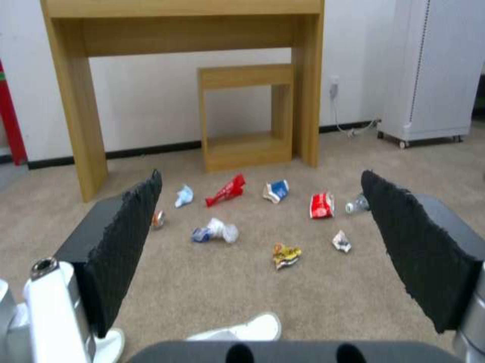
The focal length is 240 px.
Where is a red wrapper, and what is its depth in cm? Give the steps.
Location: (233, 189)
Edge pixels: (209, 207), (244, 180)
Size in the image = √((244 - 209)² + (207 - 180)²) = 44 px
Actual size ≈ 20.8 cm
Distance from the camera = focal length × actual size / size in the image = 240 × 20.8 / 44 = 113.5 cm
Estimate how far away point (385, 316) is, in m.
0.648
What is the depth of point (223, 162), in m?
1.545
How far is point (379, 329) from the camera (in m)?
0.617
